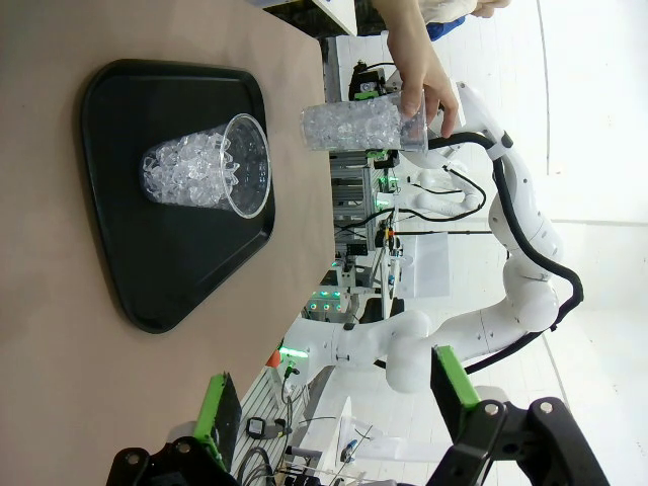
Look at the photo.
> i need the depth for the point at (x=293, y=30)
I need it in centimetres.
63.2cm
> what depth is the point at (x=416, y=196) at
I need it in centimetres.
250.5cm
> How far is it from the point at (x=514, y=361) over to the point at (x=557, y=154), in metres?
2.277m
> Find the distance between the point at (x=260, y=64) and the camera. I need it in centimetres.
52.2cm
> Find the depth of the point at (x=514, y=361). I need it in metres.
3.431m
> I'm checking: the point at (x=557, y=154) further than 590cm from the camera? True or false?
false
